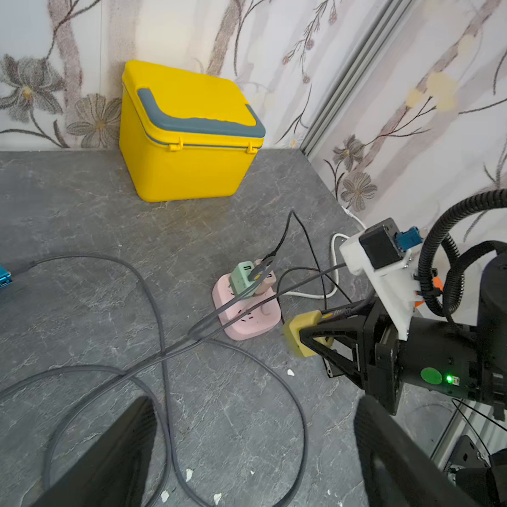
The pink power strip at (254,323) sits 43.5 cm from the camera.
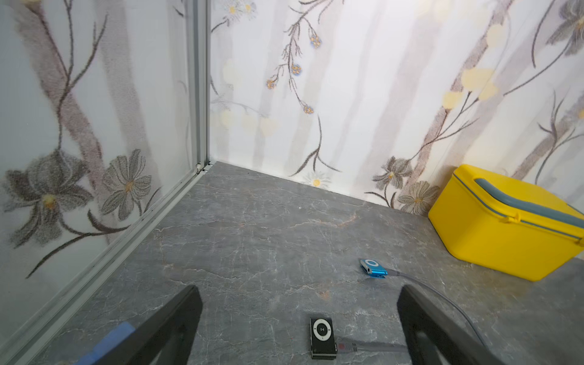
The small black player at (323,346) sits 24.1 cm from the camera.
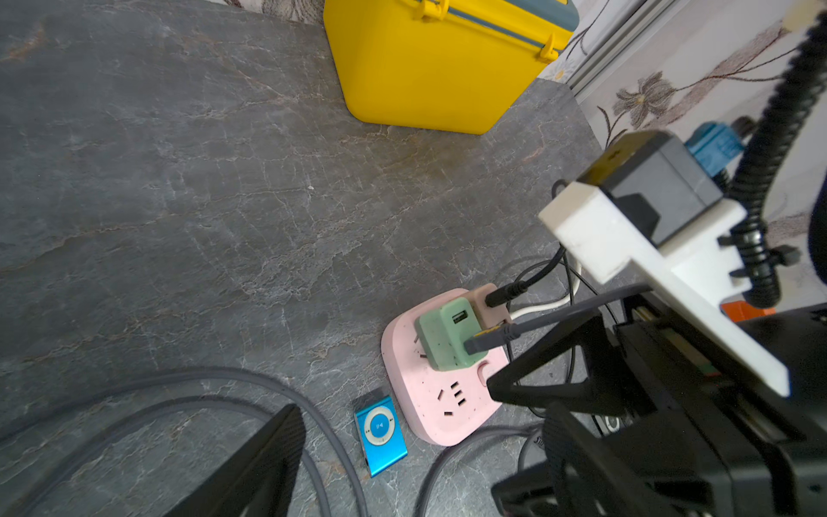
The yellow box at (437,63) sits 26.5 cm from the camera.
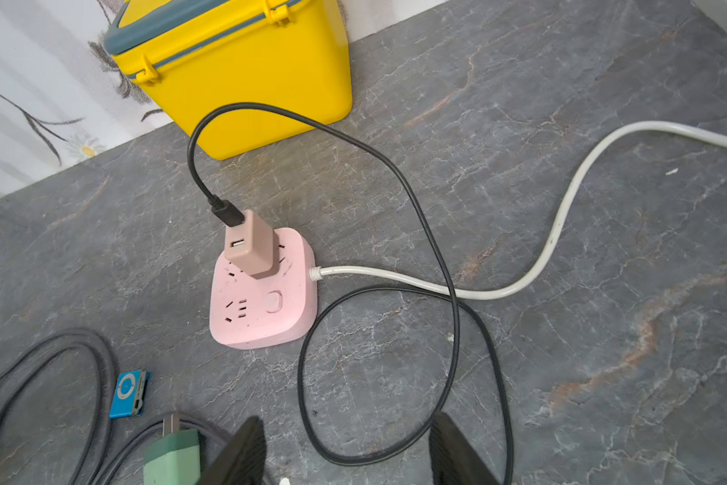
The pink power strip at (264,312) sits 26.2 cm from the camera.
